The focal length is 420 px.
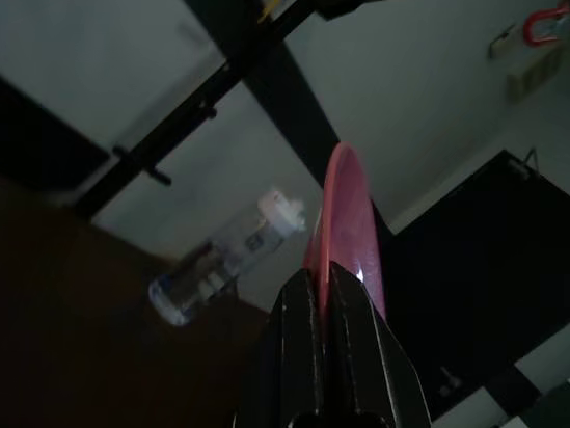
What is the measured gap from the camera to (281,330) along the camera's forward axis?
0.08 metres

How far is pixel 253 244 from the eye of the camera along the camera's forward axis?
0.54m

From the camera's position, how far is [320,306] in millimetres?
91

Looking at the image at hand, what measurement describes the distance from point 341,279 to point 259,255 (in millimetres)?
450

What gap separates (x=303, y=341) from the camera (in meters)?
0.08

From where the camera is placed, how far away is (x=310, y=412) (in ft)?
0.22

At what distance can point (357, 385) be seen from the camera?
70 mm

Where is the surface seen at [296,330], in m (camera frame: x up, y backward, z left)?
(-0.023, -0.082, -0.002)

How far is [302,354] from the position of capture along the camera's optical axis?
0.08 meters

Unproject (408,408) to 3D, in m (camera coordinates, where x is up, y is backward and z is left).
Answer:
(-0.032, -0.068, -0.020)

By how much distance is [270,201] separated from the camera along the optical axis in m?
0.56

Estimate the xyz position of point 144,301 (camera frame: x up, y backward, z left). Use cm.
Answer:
(-11.5, -54.8, 18.3)

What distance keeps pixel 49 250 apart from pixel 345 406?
46.3 centimetres

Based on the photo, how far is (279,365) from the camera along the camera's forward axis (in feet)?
0.25
